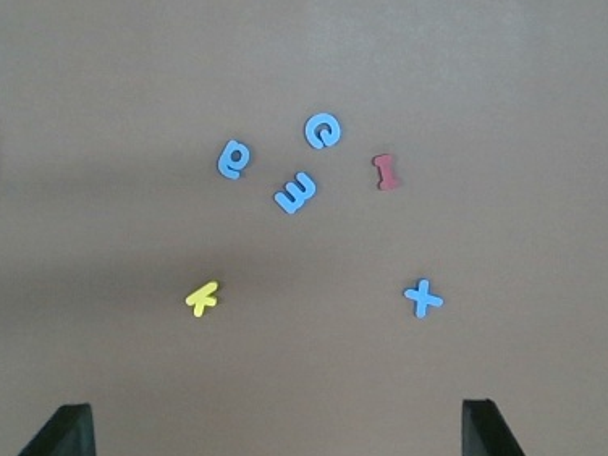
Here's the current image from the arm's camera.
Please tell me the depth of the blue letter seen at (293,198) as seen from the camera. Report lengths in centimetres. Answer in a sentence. From where the picture was taken, the blue letter seen at (293,198) is about 57.8 centimetres away.
